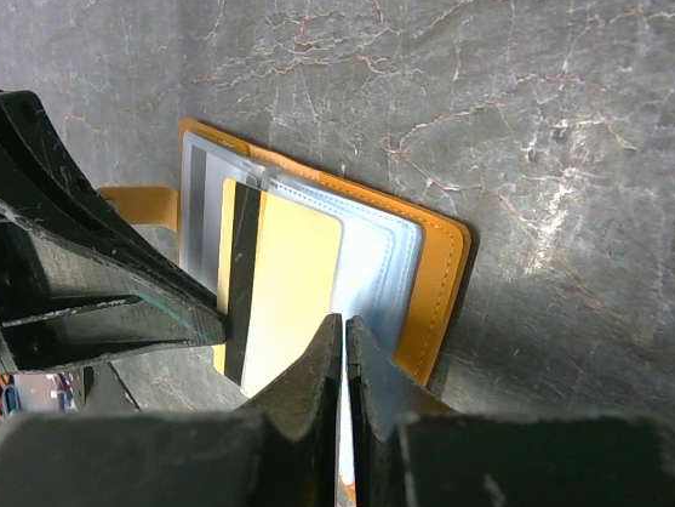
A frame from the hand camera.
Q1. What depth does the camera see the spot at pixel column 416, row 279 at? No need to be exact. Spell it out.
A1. five inches

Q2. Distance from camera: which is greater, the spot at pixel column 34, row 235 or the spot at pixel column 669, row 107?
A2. the spot at pixel column 34, row 235

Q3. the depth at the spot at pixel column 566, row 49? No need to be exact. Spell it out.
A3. four inches

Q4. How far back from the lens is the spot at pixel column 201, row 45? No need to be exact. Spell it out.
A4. eight inches

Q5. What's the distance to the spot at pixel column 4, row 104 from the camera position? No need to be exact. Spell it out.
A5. seven inches

